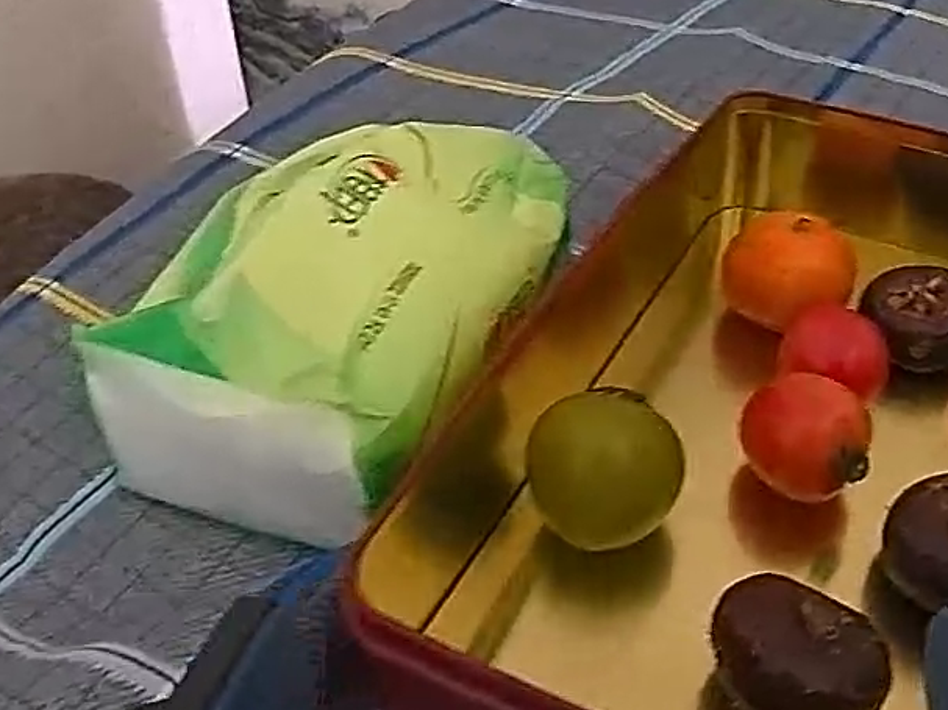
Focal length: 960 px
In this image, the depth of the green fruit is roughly 21.6cm.
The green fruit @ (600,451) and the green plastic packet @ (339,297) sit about 7.1cm from each other.
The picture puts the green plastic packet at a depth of 21.9cm.
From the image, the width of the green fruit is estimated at 3.6cm.
